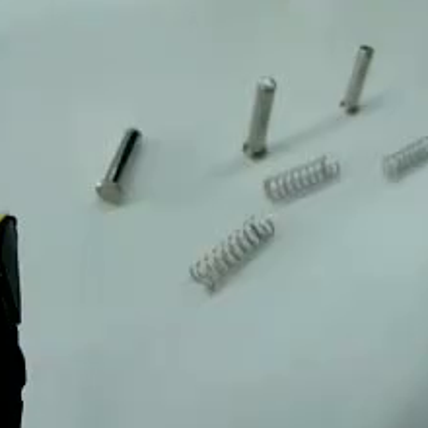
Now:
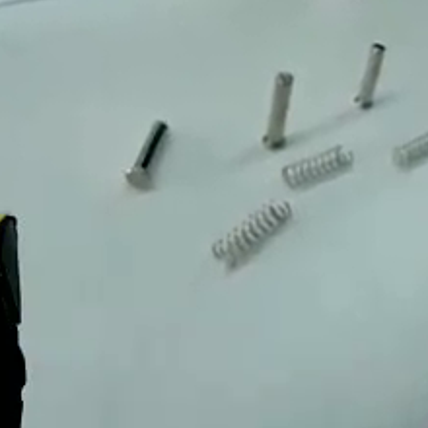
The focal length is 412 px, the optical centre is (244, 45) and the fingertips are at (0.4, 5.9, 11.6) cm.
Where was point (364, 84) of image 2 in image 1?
[351, 88]
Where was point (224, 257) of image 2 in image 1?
[203, 281]
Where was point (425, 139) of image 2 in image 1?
[414, 147]
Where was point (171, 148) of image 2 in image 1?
[144, 159]
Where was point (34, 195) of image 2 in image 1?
[13, 197]
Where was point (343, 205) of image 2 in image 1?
[329, 218]
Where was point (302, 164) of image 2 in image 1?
[285, 176]
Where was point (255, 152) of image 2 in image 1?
[235, 162]
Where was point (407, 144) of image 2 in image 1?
[396, 153]
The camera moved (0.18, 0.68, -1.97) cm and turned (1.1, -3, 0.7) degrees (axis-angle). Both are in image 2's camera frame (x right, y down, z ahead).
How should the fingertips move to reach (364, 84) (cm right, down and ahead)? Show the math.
Same point in image 1: (351, 88)
Lens distortion: too large to triangulate
Depth ≈ 34.3 cm
Right of the camera ≈ 10.4 cm
Down from the camera ≈ 3.3 cm
Offset = (right, down, depth) − fingertips = (10.4, 3.3, 34.3) − (0.4, 5.9, 11.6) = (10.0, -2.6, 22.7) cm
Between the fingers? no
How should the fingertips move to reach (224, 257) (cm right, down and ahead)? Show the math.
Same point in image 1: (203, 281)
Lens distortion: too large to triangulate
Depth ≈ 20.6 cm
Right of the camera ≈ -1.1 cm
Down from the camera ≈ 11.7 cm
Offset = (right, down, depth) − fingertips = (-1.1, 11.7, 20.6) − (0.4, 5.9, 11.6) = (-1.5, 5.8, 9.0) cm
Between the fingers? no
